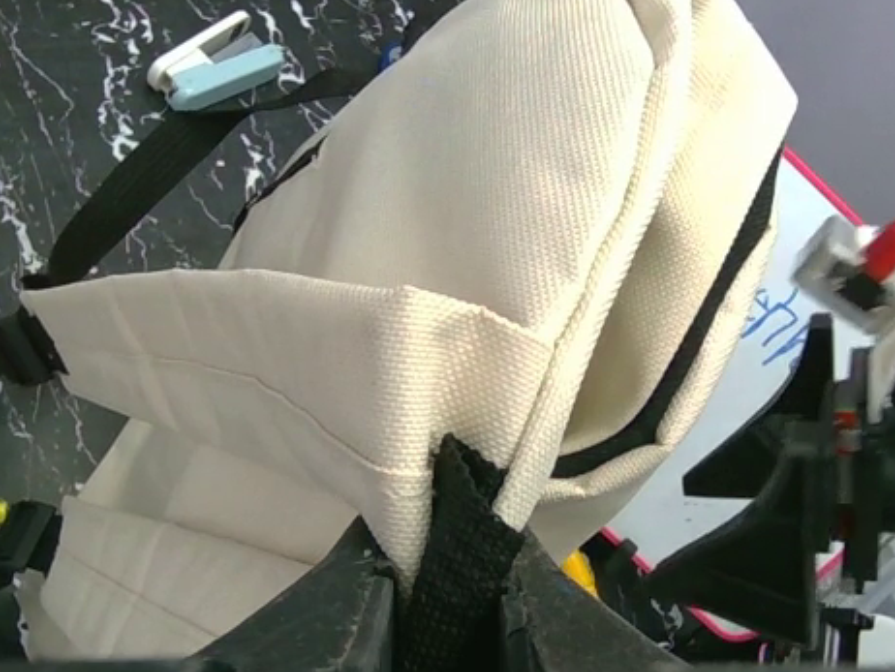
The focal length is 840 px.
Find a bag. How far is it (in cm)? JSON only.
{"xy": [483, 169], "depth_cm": 13.5}
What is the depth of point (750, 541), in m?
0.35
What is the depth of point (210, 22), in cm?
68.1
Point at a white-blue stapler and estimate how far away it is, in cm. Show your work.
Position in the image: (219, 62)
Endpoints: (197, 36), (233, 96)
Apparent span = sqrt((233 - 197)^2 + (96 - 36)^2) = 70 px
Physical span ≈ 5.1 cm
Distance = focal length * physical span / apparent span = 840 * 5.1 / 70 = 61.2 cm
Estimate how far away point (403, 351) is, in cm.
10.9
